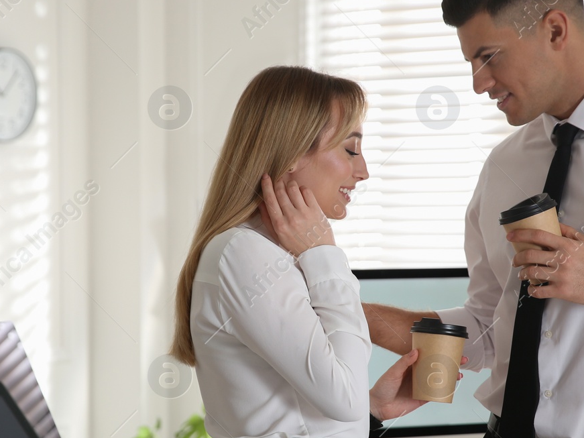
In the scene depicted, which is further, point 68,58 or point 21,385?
point 68,58

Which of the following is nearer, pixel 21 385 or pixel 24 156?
pixel 21 385

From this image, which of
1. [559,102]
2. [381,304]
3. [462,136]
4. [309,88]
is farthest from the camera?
[462,136]

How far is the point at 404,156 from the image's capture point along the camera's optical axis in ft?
12.3

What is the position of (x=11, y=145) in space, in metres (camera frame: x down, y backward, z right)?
(-0.32, -3.89, -1.22)

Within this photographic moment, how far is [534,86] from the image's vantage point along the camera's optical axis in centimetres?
173

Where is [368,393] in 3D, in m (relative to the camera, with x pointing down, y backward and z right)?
(0.27, -1.35, 0.12)

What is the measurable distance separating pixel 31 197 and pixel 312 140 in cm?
277

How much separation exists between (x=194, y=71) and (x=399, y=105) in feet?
3.19

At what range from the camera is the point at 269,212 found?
1.41m

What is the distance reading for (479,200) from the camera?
6.46ft

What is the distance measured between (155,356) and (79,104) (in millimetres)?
1234

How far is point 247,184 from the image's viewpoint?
1.44 meters

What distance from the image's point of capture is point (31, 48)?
398cm

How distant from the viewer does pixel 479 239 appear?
79.0 inches

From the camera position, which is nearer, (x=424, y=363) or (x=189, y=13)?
(x=424, y=363)

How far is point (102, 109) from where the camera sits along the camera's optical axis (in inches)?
166

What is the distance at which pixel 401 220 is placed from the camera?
3.78 m

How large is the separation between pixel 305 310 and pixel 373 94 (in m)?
2.66

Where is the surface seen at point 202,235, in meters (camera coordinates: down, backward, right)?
(0.03, -1.44, -0.14)

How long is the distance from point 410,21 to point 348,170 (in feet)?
7.84

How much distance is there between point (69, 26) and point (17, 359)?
264 cm

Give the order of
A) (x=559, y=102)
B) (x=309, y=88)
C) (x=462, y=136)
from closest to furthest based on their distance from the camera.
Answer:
(x=309, y=88)
(x=559, y=102)
(x=462, y=136)
